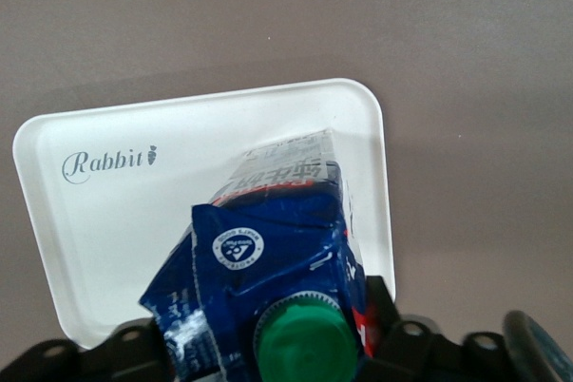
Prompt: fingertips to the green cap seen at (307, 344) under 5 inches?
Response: yes

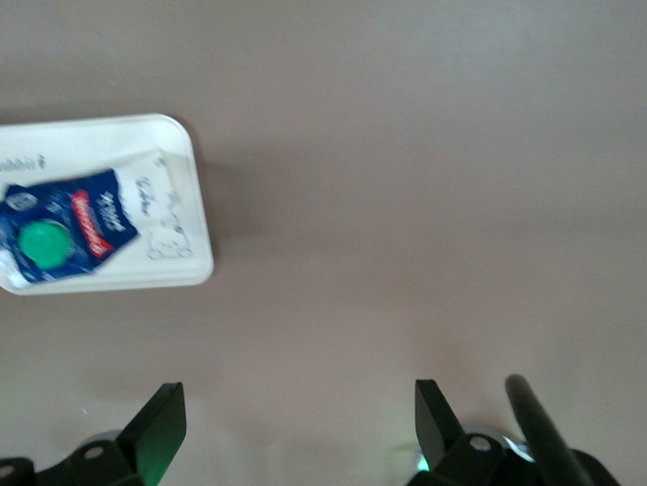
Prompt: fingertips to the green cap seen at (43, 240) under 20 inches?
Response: yes

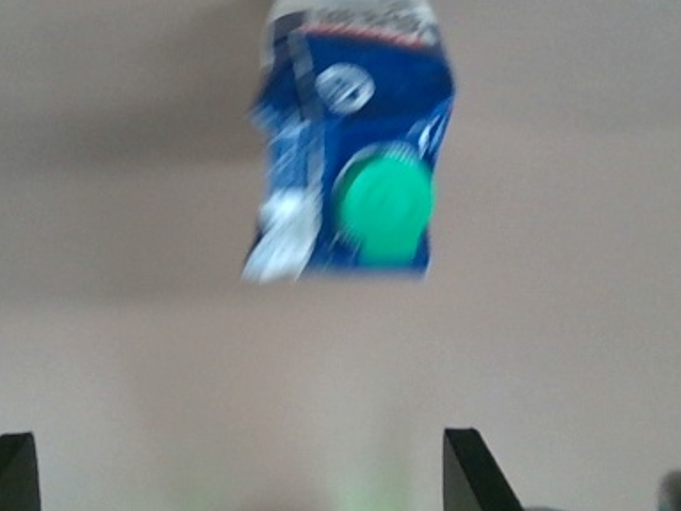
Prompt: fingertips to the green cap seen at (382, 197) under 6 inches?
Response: yes

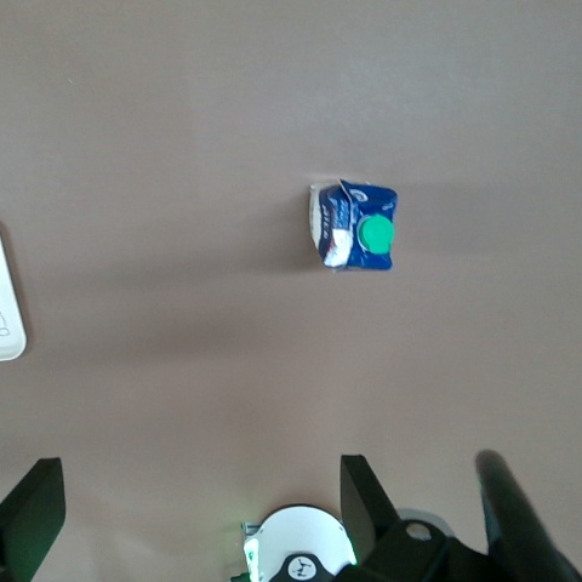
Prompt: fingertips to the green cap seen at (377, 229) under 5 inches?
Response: no

